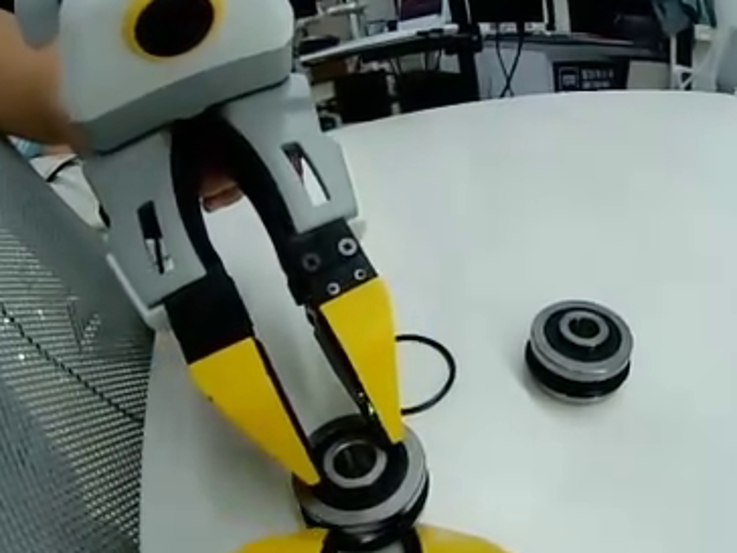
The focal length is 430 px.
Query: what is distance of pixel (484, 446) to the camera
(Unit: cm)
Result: The distance between the camera and pixel (484, 446) comes out to 13.4 cm.
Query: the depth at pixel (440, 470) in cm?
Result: The distance between the camera and pixel (440, 470) comes out to 13.0 cm.
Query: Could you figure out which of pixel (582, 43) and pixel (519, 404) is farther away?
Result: Of pixel (582, 43) and pixel (519, 404), the camera is farther from pixel (582, 43).
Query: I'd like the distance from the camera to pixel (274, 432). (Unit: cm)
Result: From where the picture was taken, pixel (274, 432) is about 10.9 cm away.
